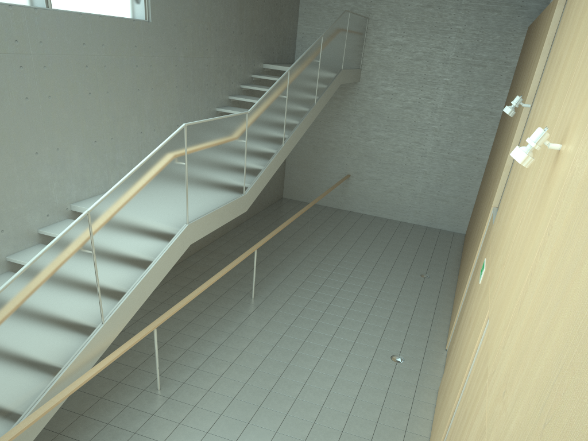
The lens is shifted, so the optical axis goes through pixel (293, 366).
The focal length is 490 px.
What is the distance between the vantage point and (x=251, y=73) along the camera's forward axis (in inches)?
365

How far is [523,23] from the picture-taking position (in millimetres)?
9422

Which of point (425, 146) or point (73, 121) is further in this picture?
point (425, 146)

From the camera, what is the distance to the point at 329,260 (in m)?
9.41

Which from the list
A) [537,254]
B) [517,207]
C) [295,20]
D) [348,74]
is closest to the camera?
[537,254]

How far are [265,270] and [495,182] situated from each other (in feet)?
13.0

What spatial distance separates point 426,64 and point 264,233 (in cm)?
493

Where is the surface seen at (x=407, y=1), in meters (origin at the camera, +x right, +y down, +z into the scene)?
(2.30, -7.37, 9.84)

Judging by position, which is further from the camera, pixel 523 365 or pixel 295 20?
pixel 295 20

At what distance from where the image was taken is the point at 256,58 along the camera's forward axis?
30.5 feet

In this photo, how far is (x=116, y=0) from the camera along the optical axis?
566 cm

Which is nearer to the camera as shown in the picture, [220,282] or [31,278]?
[31,278]

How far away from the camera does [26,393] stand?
378 centimetres

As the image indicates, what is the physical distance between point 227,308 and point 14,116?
3488 millimetres

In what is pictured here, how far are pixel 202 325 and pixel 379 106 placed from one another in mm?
7388

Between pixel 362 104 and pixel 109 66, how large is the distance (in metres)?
6.87

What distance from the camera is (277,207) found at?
12009 mm

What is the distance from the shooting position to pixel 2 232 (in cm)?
500

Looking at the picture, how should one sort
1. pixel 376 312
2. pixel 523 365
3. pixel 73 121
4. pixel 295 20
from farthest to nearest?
1. pixel 295 20
2. pixel 376 312
3. pixel 73 121
4. pixel 523 365

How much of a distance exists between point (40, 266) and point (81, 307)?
59cm

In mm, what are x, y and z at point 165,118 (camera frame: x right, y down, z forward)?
(-1865, -3612, 7089)

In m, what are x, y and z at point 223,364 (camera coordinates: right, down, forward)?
(-0.89, -0.02, 6.11)

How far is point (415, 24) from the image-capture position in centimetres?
999
